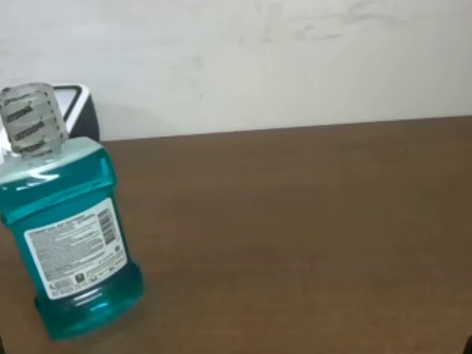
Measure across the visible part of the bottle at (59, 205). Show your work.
Physical size ~ 6.9 cm
Endpoints: (4, 224), (115, 187)
Size in the image = sqrt((115 - 4)**2 + (224 - 187)**2) = 117 px
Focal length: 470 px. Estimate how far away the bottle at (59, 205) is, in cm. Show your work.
Distance from the camera = focal length * physical size / size in the image = 470 * 6.9 / 117 = 27.7 cm
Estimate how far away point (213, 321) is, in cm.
33.5
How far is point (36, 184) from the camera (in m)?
0.275
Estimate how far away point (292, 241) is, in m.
0.408
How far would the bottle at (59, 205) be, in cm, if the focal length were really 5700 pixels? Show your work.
Distance from the camera = focal length * physical size / size in the image = 5700 * 6.9 / 117 = 336.2 cm
